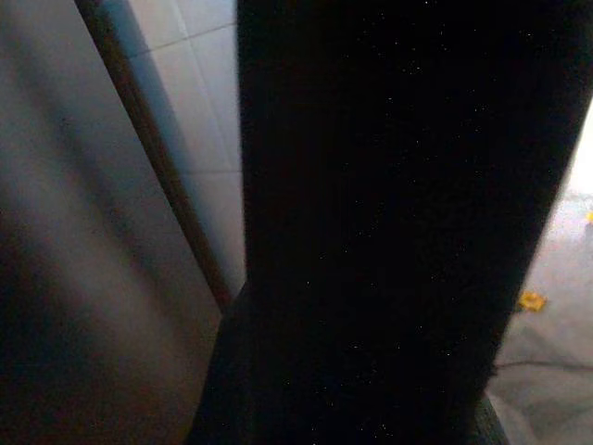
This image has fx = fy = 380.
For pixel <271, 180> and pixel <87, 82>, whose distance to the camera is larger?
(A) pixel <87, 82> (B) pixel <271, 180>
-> A
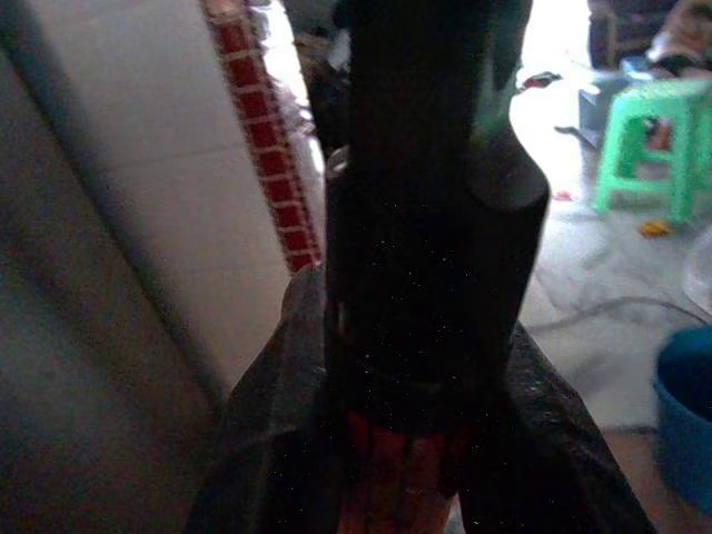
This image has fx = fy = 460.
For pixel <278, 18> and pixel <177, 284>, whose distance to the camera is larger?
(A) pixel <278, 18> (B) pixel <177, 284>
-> B
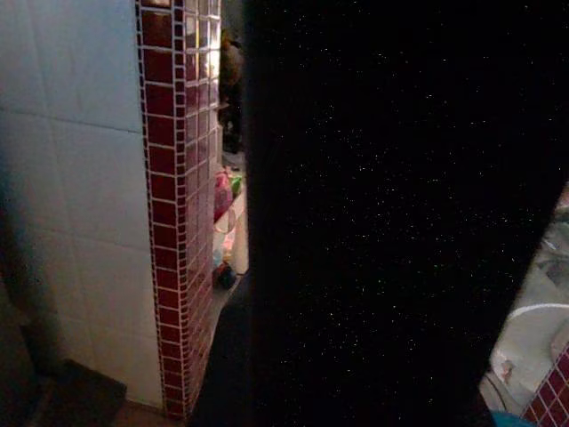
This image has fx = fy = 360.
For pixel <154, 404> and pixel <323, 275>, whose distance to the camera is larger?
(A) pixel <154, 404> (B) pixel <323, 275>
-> A
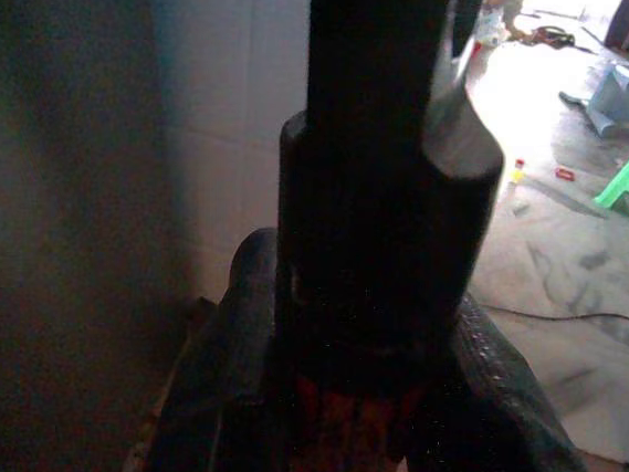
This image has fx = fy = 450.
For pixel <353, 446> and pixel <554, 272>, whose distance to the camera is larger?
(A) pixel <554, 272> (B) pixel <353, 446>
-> A
